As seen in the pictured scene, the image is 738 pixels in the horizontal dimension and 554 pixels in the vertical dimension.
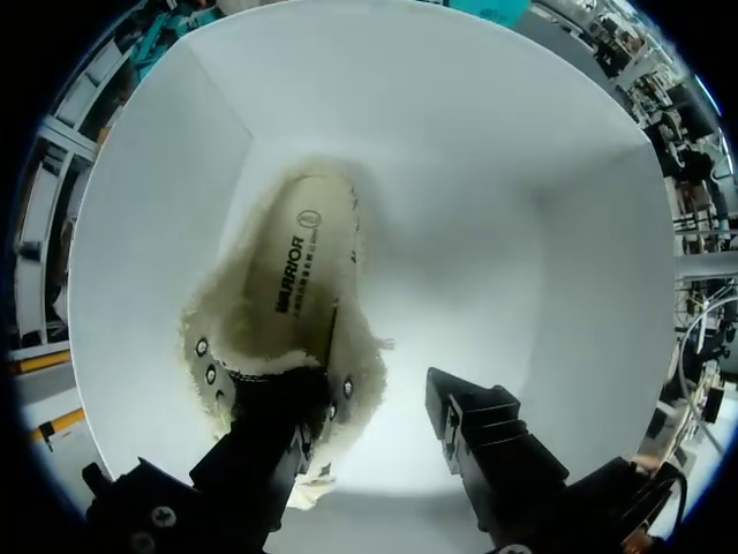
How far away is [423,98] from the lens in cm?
11.8

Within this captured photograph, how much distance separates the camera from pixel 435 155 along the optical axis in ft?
0.589

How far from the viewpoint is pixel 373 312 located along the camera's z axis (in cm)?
17.6

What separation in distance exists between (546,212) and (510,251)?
0.226 feet

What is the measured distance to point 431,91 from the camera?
11.1 centimetres

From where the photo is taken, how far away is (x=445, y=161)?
18.4 centimetres

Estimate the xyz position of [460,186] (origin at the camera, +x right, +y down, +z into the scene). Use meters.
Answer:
(0.072, -0.081, 0.185)

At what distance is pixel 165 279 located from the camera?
0.117m

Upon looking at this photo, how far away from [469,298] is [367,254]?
88 millimetres

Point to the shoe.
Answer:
(290, 290)

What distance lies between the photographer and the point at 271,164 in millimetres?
169

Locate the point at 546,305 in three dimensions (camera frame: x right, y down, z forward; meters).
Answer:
(0.161, 0.020, 0.187)

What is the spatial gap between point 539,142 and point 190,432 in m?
0.358

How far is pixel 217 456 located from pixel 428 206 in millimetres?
196

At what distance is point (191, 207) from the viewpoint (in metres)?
0.129
